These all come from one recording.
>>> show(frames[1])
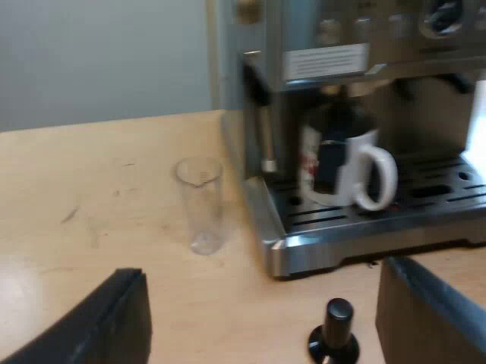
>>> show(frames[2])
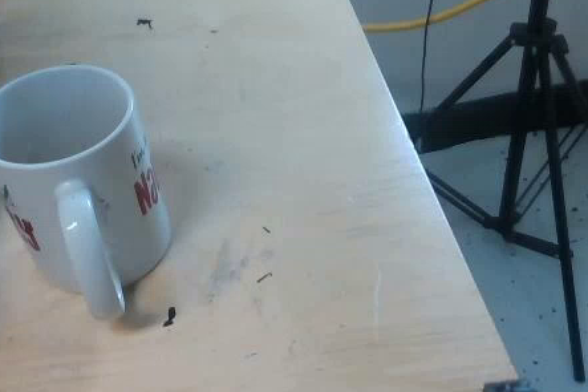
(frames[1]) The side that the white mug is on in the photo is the right.
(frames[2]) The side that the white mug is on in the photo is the left.
